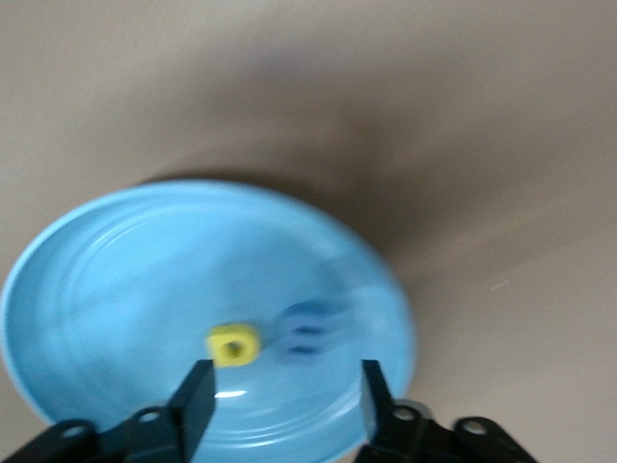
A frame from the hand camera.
For the fingers to point straight at the blue plate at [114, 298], how much horizontal and vertical travel is needed? Use a full sentence.
You point straight at the blue plate after moving 8.9cm left and 2.8cm up.
How far should I advance the hand so its fingertips are level with the blue plate? Use a full sentence.
For the fingertips to be even with the blue plate, the arm must advance 2.6cm.
